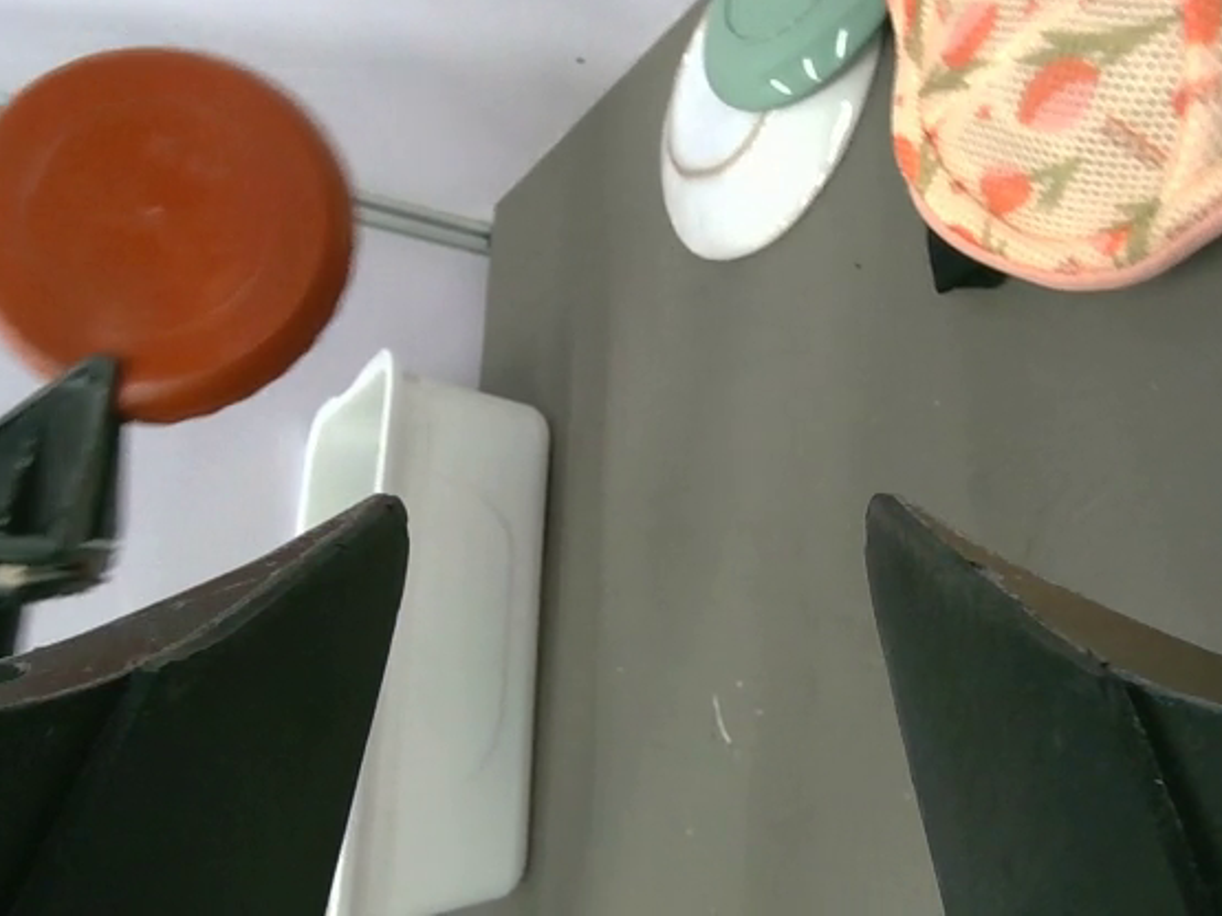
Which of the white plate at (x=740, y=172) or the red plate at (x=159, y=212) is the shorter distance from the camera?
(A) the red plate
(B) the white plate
A
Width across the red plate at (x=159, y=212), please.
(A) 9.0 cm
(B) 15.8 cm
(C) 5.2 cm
B
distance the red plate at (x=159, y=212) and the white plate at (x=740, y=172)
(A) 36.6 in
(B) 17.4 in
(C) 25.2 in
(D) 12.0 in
D
